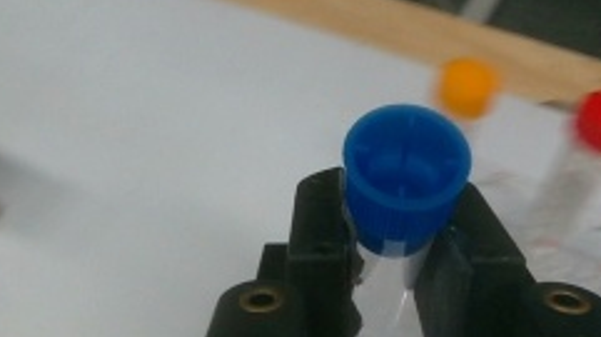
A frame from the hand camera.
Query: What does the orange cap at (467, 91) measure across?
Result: Roughly 2.0 cm.
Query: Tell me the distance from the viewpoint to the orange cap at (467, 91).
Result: Its depth is about 18.1 cm.
